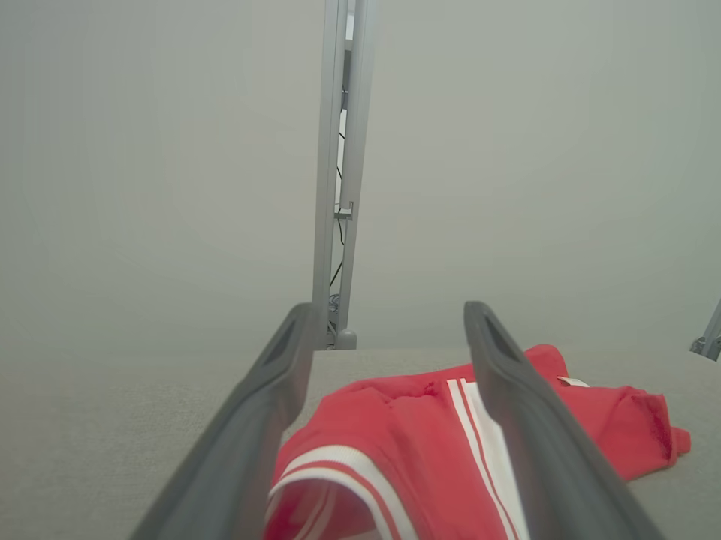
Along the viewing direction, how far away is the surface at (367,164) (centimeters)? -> About 62.0 cm from the camera.
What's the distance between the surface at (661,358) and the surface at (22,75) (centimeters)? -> About 98.5 cm, straight-line.
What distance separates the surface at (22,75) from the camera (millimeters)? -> 499 mm from the camera.
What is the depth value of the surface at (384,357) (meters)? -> Estimated at 0.444 m.
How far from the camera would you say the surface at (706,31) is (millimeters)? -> It's 597 mm away.
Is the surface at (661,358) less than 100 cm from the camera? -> Yes.
